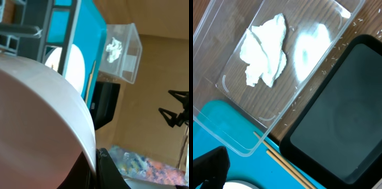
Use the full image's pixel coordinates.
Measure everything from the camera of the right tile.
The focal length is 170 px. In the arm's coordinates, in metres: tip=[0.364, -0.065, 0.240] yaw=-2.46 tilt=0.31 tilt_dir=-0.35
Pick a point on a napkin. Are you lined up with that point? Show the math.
Napkin: at (266, 50)
Spot straight below the gripper: (330, 91)
Gap right in the picture ≈ -0.123 m
Gap up in the picture ≈ 0.079 m
Picture right, in the arm's axes = (cos(yaw), sin(yaw)) = (cos(-2.46), sin(-2.46)) = (-0.777, -0.630)
Picture up, in the arm's axes = (-sin(yaw), cos(yaw)) = (0.630, -0.777)
Move = gap right × picture right + gap up × picture up = -0.123 × (-0.777, -0.630) + 0.079 × (0.630, -0.777) = (0.145, 0.016) m
Goal = tip + move = (0.364, -0.065) + (0.145, 0.016) = (0.509, -0.049) m
Length of the move = √(0.145² + 0.016²) = 0.146 m
Lined up (within 0.02 m)? 0.146 ≥ 0.02, so no
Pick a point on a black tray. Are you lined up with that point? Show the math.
Black tray: at (363, 110)
Spot straight below the gripper: (330, 91)
Gap right in the picture ≈ 0.065 m
Gap up in the picture ≈ -0.034 m
Picture right, in the arm's axes = (cos(yaw), sin(yaw)) = (cos(-2.46), sin(-2.46)) = (-0.777, -0.630)
Picture up, in the arm's axes = (-sin(yaw), cos(yaw)) = (0.630, -0.777)
Move = gap right × picture right + gap up × picture up = 0.065 × (-0.777, -0.630) + (-0.034) × (0.630, -0.777) = (-0.072, -0.015) m
Goal = tip + move = (0.364, -0.065) + (-0.072, -0.015) = (0.292, -0.080) m
Length of the move = √((-0.072)² + (-0.015)²) = 0.074 m
Lined up (within 0.02 m)? 0.074 ≥ 0.02, so no
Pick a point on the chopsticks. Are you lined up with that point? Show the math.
Chopsticks: at (282, 158)
Spot straight below the gripper: (330, 91)
Gap right in the picture ≈ -0.101 m
Gap up in the picture ≈ -0.153 m
Picture right, in the arm's axes = (cos(yaw), sin(yaw)) = (cos(-2.46), sin(-2.46)) = (-0.777, -0.630)
Picture up, in the arm's axes = (-sin(yaw), cos(yaw)) = (0.630, -0.777)
Move = gap right × picture right + gap up × picture up = -0.101 × (-0.777, -0.630) + (-0.153) × (0.630, -0.777) = (-0.018, 0.183) m
Goal = tip + move = (0.364, -0.065) + (-0.018, 0.183) = (0.346, 0.118) m
Length of the move = √((-0.018)² + 0.183²) = 0.184 m
Lined up (within 0.02 m)? 0.184 ≥ 0.02, so no
